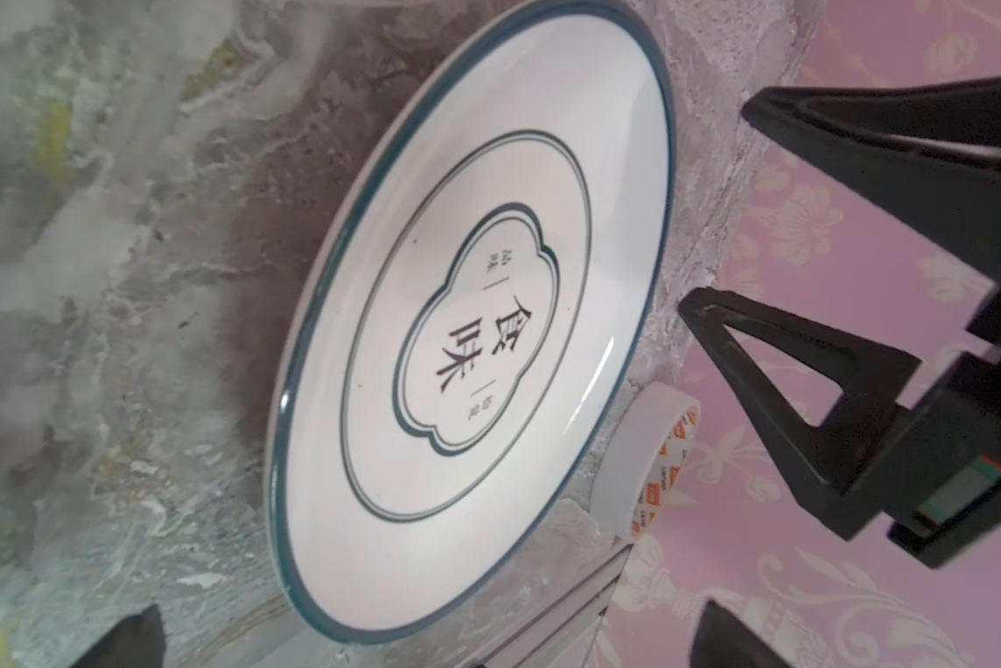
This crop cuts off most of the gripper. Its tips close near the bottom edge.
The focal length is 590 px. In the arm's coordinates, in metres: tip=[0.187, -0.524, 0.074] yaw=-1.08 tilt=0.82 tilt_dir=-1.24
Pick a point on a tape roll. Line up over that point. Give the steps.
Tape roll: pixel (652, 439)
Going straight down, the gripper lands at: (274, 498)
Gap right in the image ≈ 0.222 m
Gap up in the image ≈ -0.144 m (measured in the arm's xy plane; from this camera angle, the point appears above the landing spot)
Image right, in the arm's axes = (cos(yaw), sin(yaw)) = (cos(-1.08), sin(-1.08)) = (0.471, -0.882)
Image up, in the arm's axes = (-sin(yaw), cos(yaw)) = (0.882, 0.471)
Move = gap right × image right + gap up × image up = 0.222 × (0.471, -0.882) + (-0.144) × (0.882, 0.471) = (-0.022, -0.264) m
New position = tip + move = (0.187, -0.524) + (-0.022, -0.264) = (0.165, -0.788) m
Distance to move = √((-0.022)² + (-0.264)²) = 0.265 m
Lined up to begin with (within 0.02 m)? 0.265 ≥ 0.02, so no
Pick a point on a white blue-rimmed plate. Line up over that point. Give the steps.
White blue-rimmed plate: pixel (472, 311)
Going straight down, the gripper lands at: (274, 498)
Gap right in the image ≈ 0.078 m
Gap up in the image ≈ -0.003 m
Image right, in the arm's axes = (cos(yaw), sin(yaw)) = (cos(-1.08), sin(-1.08)) = (0.471, -0.882)
Image up, in the arm's axes = (-sin(yaw), cos(yaw)) = (0.882, 0.471)
Move = gap right × image right + gap up × image up = 0.078 × (0.471, -0.882) + (-0.003) × (0.882, 0.471) = (0.034, -0.070) m
New position = tip + move = (0.187, -0.524) + (0.034, -0.070) = (0.221, -0.594) m
Distance to move = √(0.034² + (-0.070)²) = 0.078 m
Lined up to begin with (within 0.02 m)? 0.078 ≥ 0.02, so no
